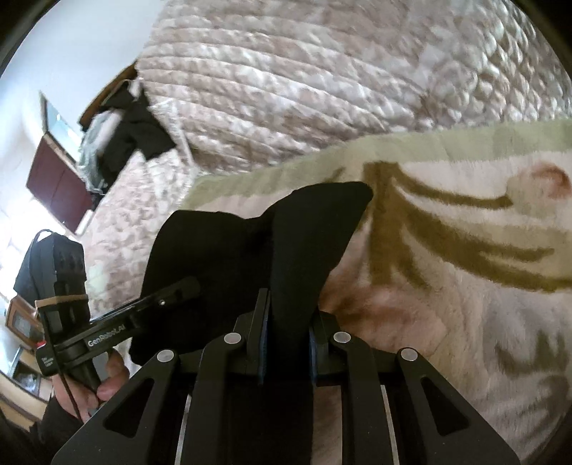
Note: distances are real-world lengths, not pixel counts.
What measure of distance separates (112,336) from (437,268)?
0.229m

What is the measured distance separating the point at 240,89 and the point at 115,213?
1.123ft

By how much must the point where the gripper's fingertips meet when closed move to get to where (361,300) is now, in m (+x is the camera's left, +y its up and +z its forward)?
(-0.054, -0.008, 0.019)

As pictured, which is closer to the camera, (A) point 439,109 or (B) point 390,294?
(B) point 390,294

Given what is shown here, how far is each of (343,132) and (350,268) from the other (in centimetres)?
22.5

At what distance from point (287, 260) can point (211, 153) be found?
388 millimetres

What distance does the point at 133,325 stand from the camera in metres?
0.119

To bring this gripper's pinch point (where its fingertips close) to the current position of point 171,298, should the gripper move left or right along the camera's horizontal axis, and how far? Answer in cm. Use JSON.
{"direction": "left", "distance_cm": 9.6}

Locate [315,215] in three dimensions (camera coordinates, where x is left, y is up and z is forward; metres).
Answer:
(-0.021, 0.016, 0.146)

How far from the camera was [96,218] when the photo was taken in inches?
13.63

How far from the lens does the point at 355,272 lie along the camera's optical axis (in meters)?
0.164

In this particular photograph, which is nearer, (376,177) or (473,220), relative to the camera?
(473,220)

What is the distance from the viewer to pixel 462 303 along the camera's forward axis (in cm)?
10.4

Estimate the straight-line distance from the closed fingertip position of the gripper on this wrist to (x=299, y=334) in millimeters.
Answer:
30

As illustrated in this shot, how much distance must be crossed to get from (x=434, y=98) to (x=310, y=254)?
271 millimetres

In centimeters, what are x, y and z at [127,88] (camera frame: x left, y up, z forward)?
(43.2, 41.4, 37.2)

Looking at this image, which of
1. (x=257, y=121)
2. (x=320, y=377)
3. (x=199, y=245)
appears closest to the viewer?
(x=320, y=377)

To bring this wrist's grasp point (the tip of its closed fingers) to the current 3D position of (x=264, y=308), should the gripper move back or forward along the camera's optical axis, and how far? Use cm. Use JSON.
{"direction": "back", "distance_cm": 2.6}

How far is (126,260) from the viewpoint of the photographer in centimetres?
34.8

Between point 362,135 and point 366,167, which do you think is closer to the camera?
point 366,167

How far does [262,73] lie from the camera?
276mm

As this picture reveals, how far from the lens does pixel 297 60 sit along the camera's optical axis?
9.63 inches

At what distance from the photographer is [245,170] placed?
0.443m

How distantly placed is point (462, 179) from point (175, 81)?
0.521 meters

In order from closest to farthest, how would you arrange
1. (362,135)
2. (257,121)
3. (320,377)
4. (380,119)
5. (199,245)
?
(320,377)
(199,245)
(380,119)
(362,135)
(257,121)

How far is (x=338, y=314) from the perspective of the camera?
15.0 cm

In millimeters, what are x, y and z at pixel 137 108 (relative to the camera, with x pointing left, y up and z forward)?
(381, 339, 396)
